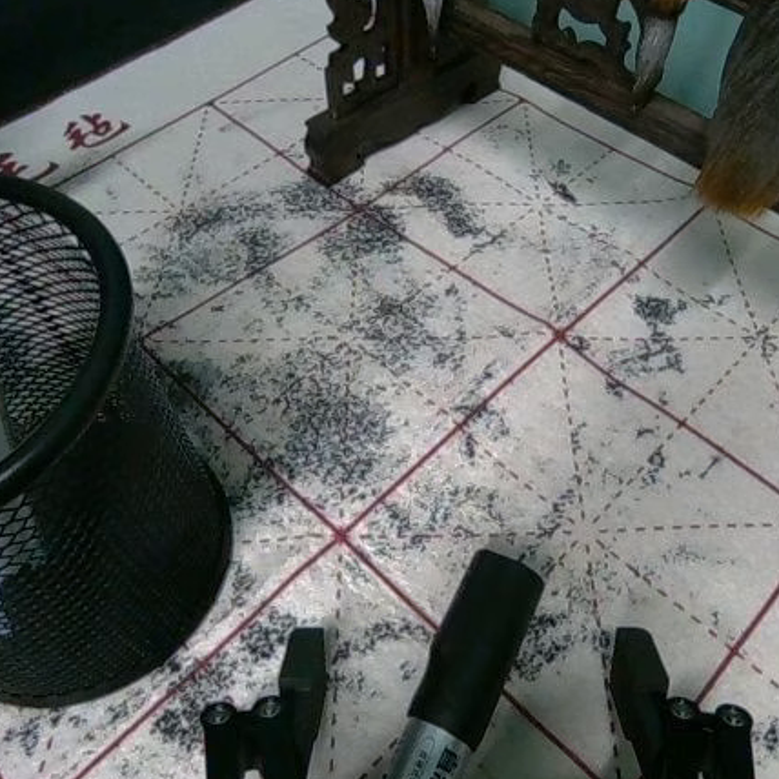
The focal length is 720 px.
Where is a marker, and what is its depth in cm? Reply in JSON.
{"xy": [466, 681], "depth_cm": 16.7}
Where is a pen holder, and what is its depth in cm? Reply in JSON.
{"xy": [33, 532], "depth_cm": 12.2}
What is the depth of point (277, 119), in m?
0.308
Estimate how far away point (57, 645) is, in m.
0.152
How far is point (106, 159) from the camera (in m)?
0.294
